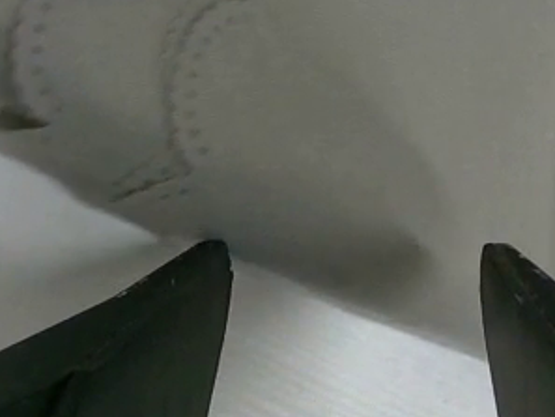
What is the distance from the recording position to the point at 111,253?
149 mm

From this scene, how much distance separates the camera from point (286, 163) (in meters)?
0.160

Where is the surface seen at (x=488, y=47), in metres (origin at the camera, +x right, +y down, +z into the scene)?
(0.053, -0.041, 0.179)

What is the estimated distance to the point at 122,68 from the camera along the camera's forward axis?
145 millimetres

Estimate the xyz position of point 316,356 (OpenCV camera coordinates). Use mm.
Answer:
(9, 33, 167)

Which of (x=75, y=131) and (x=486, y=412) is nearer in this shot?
(x=75, y=131)

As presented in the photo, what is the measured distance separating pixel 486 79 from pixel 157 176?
0.086m

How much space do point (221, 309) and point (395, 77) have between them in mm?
67

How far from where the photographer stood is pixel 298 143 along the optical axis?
16.1 centimetres

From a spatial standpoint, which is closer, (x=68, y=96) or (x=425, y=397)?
(x=68, y=96)

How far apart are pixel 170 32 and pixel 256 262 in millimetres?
51

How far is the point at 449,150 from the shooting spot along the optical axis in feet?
0.579

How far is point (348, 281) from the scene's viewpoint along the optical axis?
0.168 meters

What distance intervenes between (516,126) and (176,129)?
3.50 inches

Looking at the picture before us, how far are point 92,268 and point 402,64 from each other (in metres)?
0.082

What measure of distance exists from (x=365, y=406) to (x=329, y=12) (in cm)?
9.1

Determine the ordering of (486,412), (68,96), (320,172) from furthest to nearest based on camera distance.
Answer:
1. (486,412)
2. (320,172)
3. (68,96)

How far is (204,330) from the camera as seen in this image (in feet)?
0.439

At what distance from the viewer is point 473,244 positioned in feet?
0.592

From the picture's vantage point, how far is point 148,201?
15.0 cm

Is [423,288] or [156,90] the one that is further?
[423,288]

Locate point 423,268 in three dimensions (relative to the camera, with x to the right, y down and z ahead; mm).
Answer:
(36, 14, 175)

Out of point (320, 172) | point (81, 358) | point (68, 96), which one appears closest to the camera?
point (81, 358)
